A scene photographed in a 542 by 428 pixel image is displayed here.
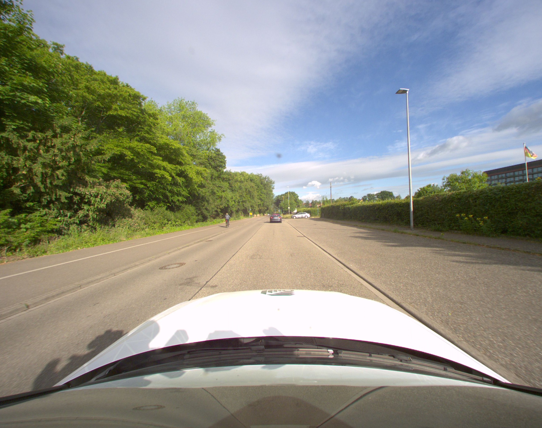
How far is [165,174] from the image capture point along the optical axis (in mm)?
15520

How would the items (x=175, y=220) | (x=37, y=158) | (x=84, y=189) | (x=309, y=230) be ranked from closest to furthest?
(x=37, y=158) → (x=84, y=189) → (x=309, y=230) → (x=175, y=220)

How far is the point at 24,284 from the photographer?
4.93 m

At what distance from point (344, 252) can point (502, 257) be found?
4.23m

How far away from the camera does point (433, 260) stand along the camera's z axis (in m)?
5.75

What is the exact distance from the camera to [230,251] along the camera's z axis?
863 centimetres

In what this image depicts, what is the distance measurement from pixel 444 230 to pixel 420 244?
3885 millimetres

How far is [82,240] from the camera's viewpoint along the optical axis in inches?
389

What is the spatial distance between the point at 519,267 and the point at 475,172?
1040 cm

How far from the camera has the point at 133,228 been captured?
562 inches

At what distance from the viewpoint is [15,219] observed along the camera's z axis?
7858mm

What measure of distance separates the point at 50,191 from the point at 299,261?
1203 cm

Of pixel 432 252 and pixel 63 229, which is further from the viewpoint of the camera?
pixel 63 229

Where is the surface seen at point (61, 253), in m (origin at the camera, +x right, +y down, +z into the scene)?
(-9.03, 1.70, 8.60)

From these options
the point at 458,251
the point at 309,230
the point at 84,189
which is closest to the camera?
the point at 458,251

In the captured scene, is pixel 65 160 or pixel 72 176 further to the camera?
pixel 72 176

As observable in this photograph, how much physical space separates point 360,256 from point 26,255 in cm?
1235

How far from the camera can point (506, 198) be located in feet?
25.6

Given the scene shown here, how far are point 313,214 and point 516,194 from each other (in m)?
41.3

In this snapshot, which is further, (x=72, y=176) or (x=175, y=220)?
(x=175, y=220)

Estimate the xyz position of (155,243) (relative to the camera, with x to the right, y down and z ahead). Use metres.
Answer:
(-6.79, 1.74, 11.51)

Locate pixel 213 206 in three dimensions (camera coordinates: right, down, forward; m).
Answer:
(-10.02, -1.04, 33.26)

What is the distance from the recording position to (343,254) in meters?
7.37
